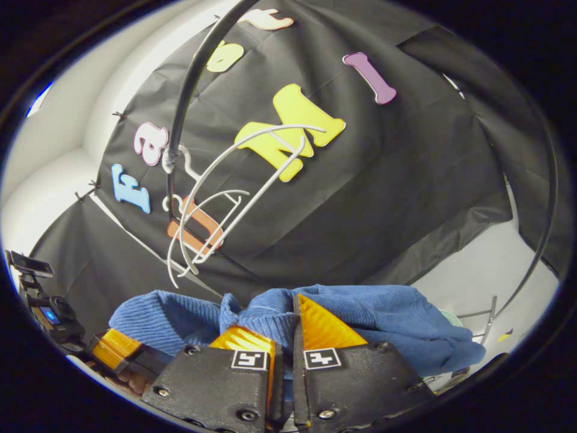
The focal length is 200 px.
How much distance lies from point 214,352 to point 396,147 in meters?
0.878

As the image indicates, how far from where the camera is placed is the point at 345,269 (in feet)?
3.180

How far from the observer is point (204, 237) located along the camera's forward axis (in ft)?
2.780

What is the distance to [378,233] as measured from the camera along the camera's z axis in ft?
2.890

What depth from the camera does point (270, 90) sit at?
565 mm

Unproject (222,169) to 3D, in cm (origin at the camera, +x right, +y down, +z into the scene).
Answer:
(-26.4, -21.2, 71.6)

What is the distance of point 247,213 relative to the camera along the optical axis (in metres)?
0.795

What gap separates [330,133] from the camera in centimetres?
63.5

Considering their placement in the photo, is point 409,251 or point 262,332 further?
point 409,251

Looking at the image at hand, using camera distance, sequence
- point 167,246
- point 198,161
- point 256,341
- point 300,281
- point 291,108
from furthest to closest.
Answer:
1. point 300,281
2. point 167,246
3. point 198,161
4. point 291,108
5. point 256,341

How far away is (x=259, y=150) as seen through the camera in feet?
2.183

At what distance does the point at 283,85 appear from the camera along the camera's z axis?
55.3 cm

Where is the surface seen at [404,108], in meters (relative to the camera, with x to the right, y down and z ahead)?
(0.486, -0.518, 0.576)

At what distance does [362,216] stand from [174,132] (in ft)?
2.611

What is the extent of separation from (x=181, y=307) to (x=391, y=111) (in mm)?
893

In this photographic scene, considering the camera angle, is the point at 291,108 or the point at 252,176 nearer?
the point at 291,108

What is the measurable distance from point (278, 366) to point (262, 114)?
74.8 centimetres

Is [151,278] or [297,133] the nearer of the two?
[297,133]

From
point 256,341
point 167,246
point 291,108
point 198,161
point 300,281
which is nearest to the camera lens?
point 256,341

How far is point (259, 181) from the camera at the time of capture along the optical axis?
736 mm

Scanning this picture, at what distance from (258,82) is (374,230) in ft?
2.937

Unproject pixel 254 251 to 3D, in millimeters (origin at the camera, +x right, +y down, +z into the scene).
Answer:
(-158, 183, 874)

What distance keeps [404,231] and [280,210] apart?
672mm
